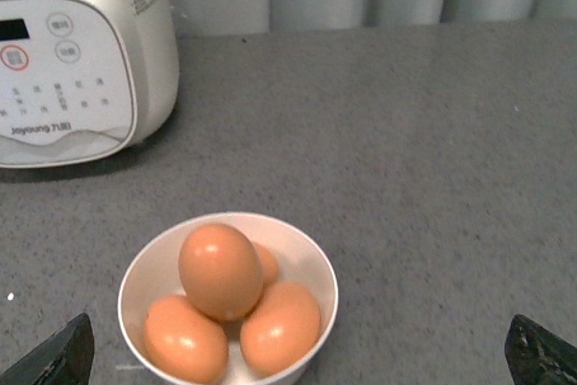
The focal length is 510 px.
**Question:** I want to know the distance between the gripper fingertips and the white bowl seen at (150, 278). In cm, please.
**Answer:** 20.7cm

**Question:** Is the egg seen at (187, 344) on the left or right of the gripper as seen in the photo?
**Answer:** left

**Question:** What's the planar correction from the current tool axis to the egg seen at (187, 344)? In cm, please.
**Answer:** 4.0cm to the left and 11.7cm down

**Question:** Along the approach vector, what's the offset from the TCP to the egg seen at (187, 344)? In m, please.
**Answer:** 0.115m

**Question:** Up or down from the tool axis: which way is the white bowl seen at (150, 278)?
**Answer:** down

